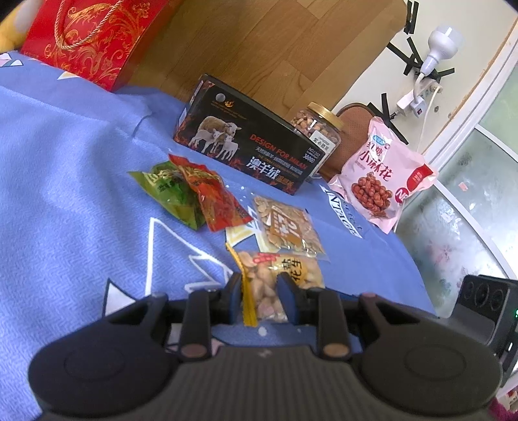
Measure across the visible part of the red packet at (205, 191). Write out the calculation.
Real size ≈ 7.5 cm
Opposite edges: (178, 156), (232, 226)
Size in the image = √((232 - 178)² + (226 - 156)²) = 88 px
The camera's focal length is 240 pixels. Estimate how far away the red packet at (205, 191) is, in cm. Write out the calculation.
Depth = focal length · real size / size in the image = 240 · 7.5 / 88 = 20.5 cm
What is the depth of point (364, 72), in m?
0.451
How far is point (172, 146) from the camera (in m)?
0.238
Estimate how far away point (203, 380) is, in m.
0.048
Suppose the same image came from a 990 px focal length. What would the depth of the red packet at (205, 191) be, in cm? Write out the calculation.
Depth = focal length · real size / size in the image = 990 · 7.5 / 88 = 84.4 cm
